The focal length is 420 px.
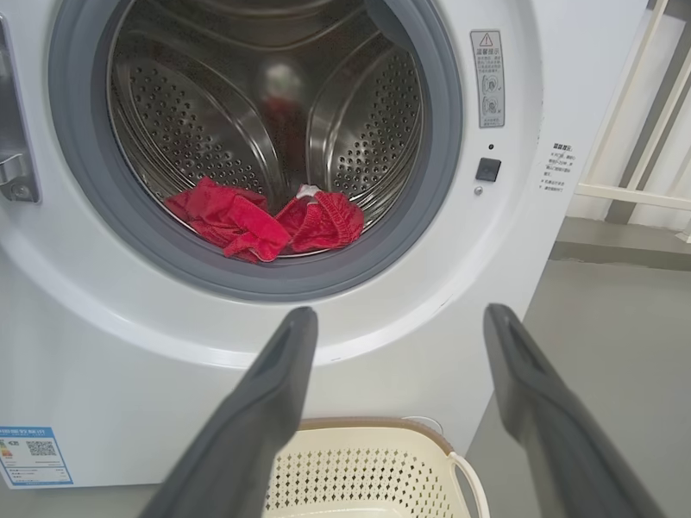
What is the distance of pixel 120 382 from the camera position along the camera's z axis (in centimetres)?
45.3

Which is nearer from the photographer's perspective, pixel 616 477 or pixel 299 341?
pixel 616 477

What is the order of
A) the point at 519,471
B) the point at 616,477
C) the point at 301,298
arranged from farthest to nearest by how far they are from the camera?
1. the point at 519,471
2. the point at 301,298
3. the point at 616,477

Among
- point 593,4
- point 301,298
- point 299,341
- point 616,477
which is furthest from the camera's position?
point 301,298

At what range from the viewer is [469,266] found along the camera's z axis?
1.454ft

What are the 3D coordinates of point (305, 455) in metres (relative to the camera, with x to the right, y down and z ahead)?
(-0.049, 0.247, 0.519)

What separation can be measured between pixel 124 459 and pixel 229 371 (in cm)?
18.8

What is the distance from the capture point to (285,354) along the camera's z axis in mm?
85

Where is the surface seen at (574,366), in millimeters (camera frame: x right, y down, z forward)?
(519, 247, 881)

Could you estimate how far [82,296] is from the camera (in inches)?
16.43

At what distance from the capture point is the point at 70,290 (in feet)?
1.351

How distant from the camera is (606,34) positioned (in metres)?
0.335

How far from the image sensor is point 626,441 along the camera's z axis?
70.0 cm

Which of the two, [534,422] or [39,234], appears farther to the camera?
[39,234]

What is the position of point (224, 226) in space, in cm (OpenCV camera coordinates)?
(-13.4, -3.5, 49.1)

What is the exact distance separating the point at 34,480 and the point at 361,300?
448 millimetres

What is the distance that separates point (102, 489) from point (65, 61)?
50.9 centimetres

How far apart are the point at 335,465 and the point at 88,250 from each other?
0.375 metres

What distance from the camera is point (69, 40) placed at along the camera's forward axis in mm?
326

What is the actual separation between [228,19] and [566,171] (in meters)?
0.509

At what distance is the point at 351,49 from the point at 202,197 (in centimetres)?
33.3

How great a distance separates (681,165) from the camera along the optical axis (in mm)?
1389
